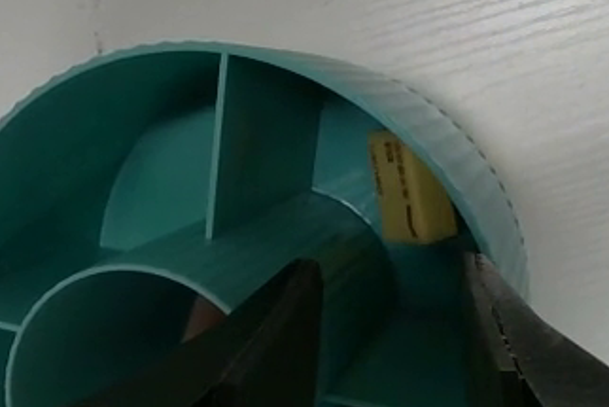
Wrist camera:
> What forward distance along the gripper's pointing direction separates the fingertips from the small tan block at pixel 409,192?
48 mm
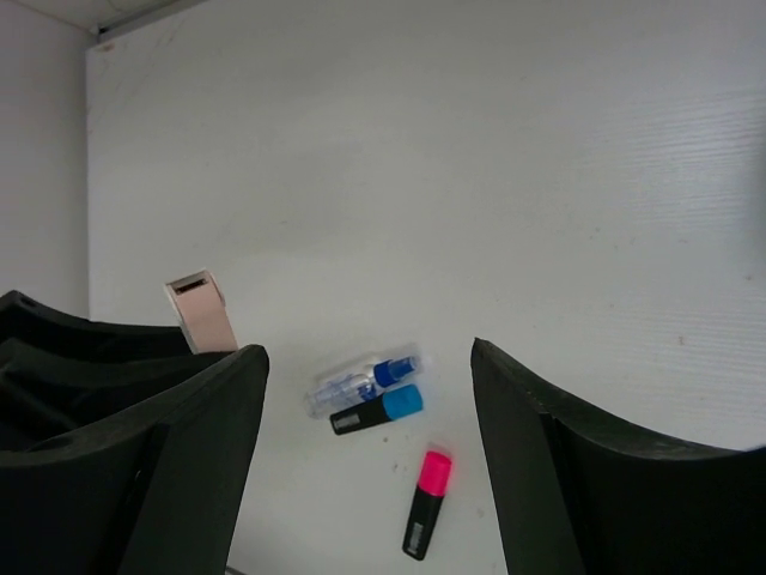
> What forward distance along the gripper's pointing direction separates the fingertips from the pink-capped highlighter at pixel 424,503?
46 mm
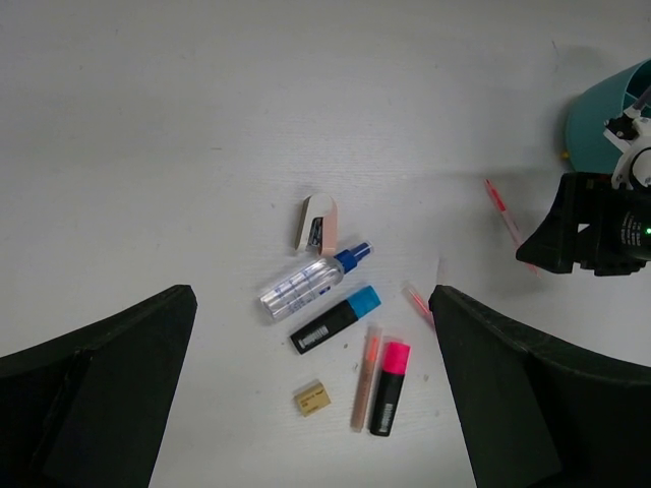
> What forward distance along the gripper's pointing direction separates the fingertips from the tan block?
61 mm
